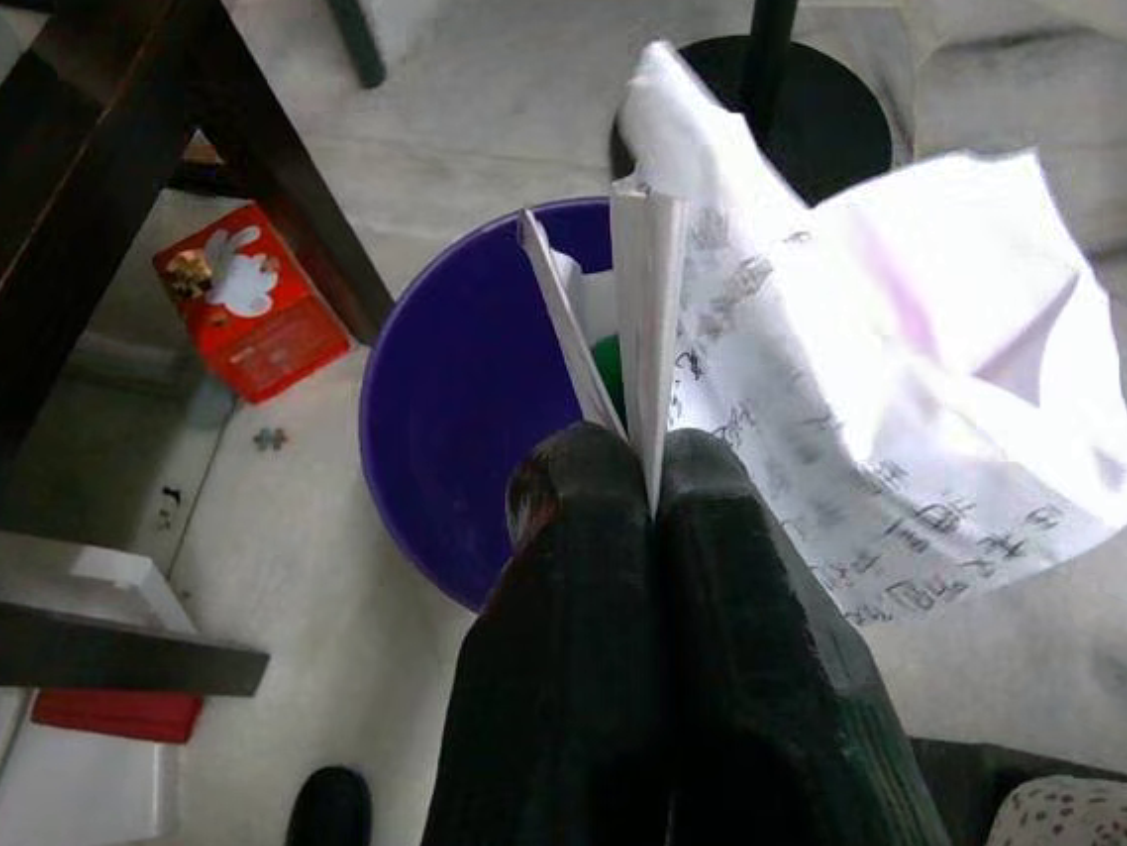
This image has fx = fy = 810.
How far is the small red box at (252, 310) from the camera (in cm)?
74.6
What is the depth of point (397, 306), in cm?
47.9
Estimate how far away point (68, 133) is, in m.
0.383
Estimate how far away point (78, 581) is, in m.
0.600
